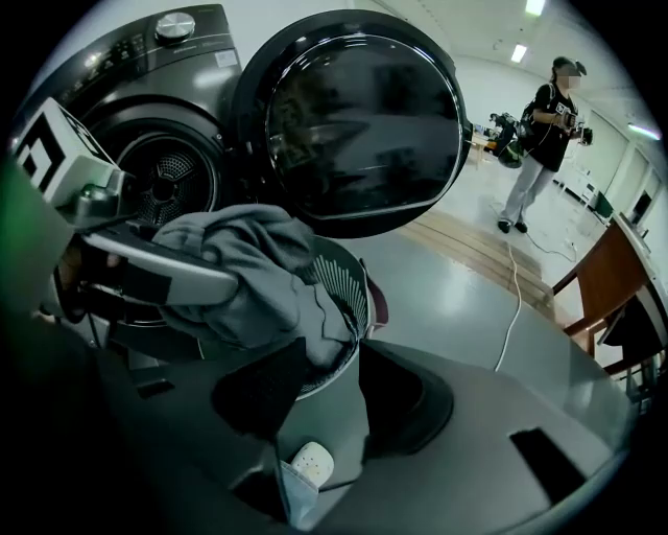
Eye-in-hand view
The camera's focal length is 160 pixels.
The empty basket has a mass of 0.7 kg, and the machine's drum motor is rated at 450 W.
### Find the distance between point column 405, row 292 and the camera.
0.542 metres

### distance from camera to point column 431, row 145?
0.216 metres

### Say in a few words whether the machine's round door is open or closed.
Wide open

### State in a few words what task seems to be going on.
Moving laundry between basket and machine

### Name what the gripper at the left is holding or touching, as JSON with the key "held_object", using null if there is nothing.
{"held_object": "grey cloth"}

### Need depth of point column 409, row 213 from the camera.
0.374 metres

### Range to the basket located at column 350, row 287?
0.380 metres

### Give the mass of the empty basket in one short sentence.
The empty basket has a mass of 0.7 kg.

